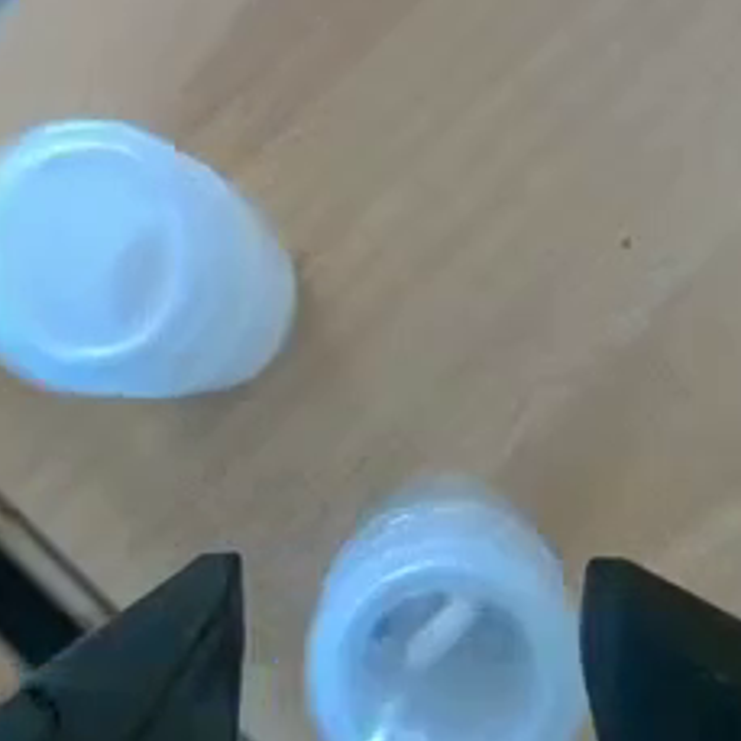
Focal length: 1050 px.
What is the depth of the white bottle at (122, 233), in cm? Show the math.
Physical span ≈ 3.1 cm
Endpoints: (122, 124), (122, 396)
Apparent span = 396 - 124 = 272 px
Depth = focal length × physical span / apparent span = 1050 × 3.1 / 272 = 12.0 cm
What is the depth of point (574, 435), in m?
0.171
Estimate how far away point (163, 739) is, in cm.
7.2
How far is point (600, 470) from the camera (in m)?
0.171
